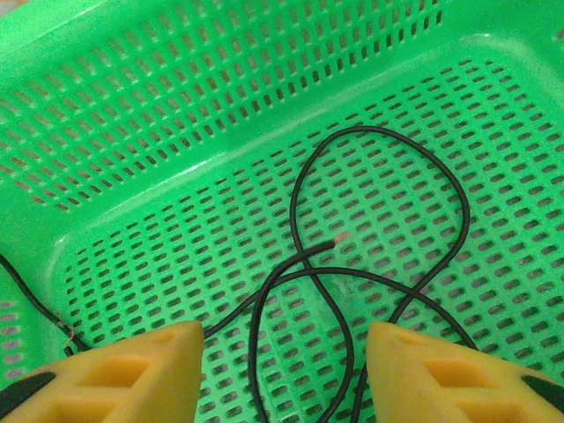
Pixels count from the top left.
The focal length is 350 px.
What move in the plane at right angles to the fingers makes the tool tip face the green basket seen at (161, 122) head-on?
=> 6.2 centimetres left, 3.6 centimetres up
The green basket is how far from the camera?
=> 17.0 centimetres
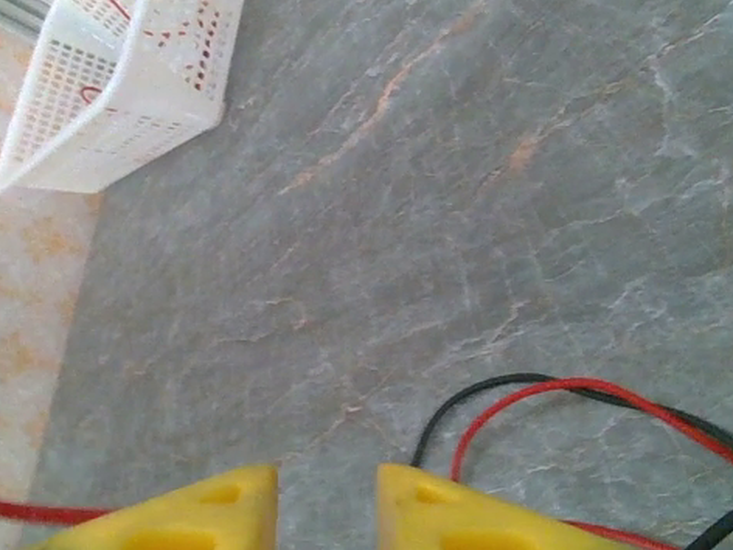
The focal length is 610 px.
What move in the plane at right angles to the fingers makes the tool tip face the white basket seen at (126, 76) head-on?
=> 14.2 centimetres left, 0.5 centimetres up
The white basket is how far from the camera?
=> 42.6 centimetres
